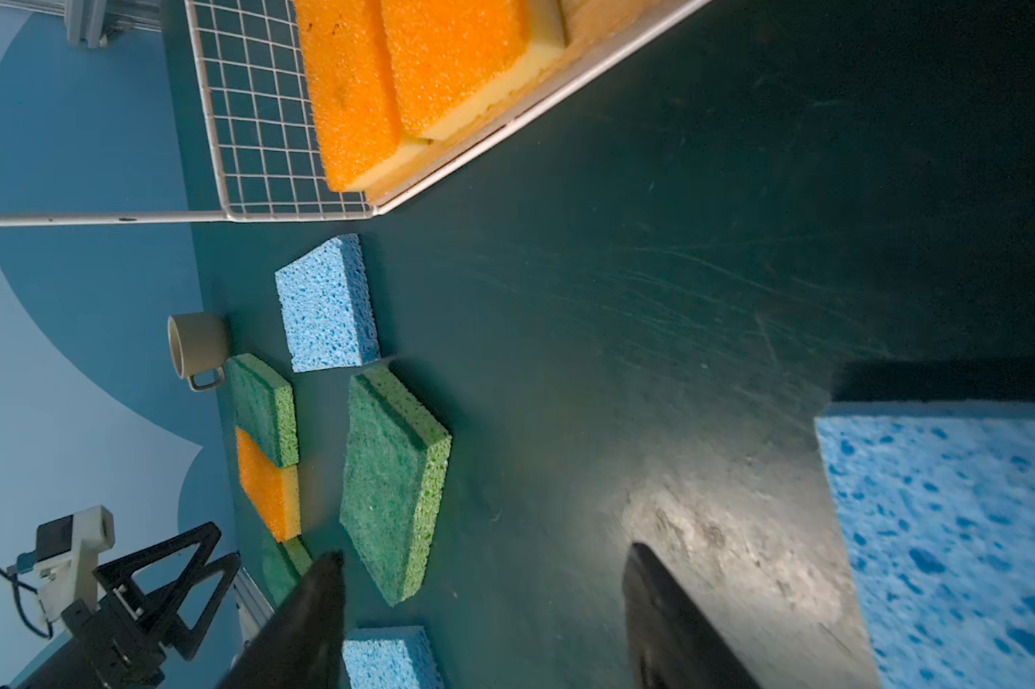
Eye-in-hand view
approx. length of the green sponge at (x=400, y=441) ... 123 millimeters
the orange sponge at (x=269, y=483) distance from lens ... 446 millimeters
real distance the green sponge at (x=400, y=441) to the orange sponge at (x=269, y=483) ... 261 millimeters
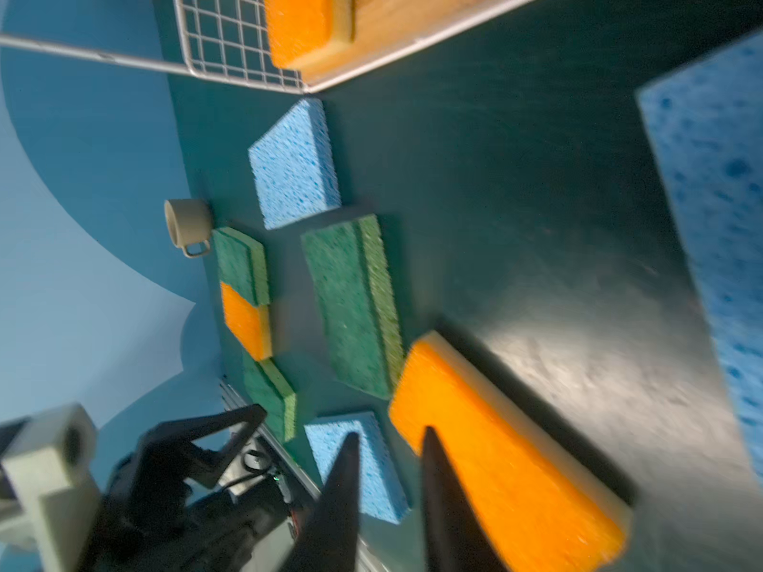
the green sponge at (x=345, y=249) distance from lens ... 211 millimeters
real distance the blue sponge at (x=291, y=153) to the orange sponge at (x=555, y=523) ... 263 millimeters
